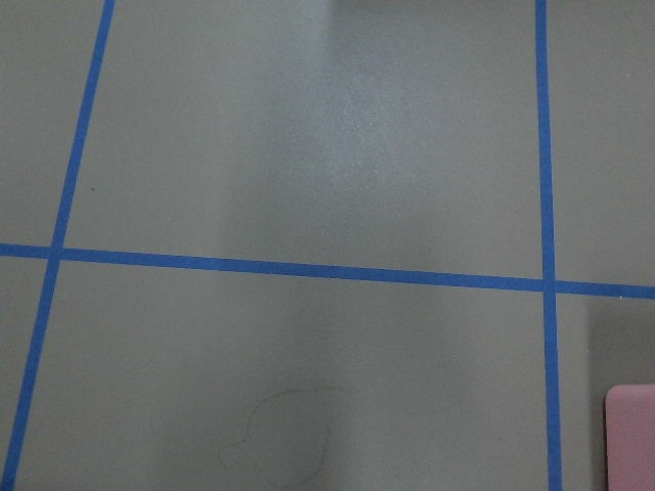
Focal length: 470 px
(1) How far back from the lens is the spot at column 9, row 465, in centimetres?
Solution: 35 centimetres.
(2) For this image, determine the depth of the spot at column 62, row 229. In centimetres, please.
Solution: I'd say 39 centimetres.
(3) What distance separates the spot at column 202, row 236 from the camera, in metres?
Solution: Maybe 0.39 metres.
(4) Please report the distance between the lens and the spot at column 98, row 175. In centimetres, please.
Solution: About 40 centimetres from the camera.
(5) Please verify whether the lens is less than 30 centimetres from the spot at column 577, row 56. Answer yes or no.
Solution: no
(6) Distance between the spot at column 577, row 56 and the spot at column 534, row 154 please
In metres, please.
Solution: I'd say 0.11 metres.
